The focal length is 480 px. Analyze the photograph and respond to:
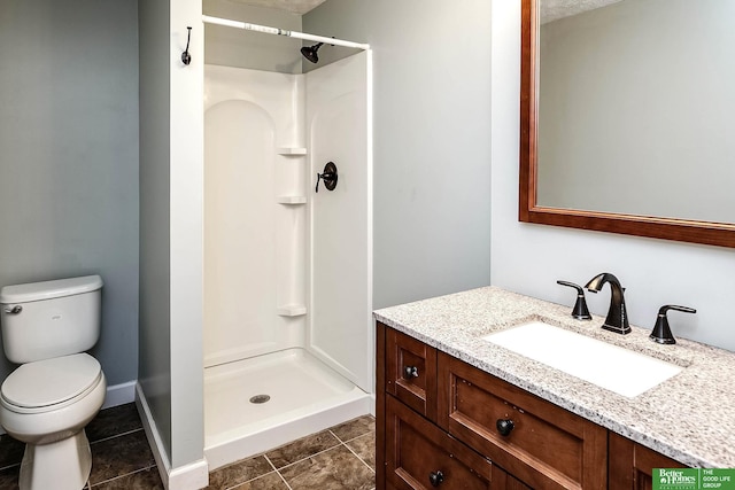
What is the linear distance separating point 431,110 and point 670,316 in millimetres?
1233

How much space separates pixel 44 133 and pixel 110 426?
5.14ft

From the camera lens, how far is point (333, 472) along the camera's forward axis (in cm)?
212

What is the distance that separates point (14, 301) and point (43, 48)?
128cm

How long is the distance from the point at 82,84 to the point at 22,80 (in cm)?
26

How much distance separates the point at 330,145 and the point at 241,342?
141cm

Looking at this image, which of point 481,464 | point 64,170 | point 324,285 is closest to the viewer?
point 481,464

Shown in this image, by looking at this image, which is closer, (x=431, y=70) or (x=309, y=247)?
(x=431, y=70)

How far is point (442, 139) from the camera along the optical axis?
6.68 ft

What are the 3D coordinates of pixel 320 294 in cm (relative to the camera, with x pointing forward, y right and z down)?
(306, -30, 32)

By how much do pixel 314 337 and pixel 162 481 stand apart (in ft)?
4.29

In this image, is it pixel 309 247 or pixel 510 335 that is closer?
pixel 510 335

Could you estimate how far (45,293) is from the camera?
2.28 m

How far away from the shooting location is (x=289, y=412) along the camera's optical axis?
2428mm

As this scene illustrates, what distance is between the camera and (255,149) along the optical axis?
3.05m

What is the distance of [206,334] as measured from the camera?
2988 mm

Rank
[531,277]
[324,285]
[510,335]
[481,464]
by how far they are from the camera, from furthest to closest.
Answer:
[324,285], [531,277], [510,335], [481,464]

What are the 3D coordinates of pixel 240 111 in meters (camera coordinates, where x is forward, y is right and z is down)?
(2.97, -0.79, -0.83)

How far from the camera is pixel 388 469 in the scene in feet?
4.86

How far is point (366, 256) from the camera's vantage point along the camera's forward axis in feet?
8.38

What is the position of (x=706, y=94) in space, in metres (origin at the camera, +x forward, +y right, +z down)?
(1.20, 0.86, -0.38)

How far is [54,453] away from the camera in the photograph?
197cm

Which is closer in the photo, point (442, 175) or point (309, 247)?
point (442, 175)
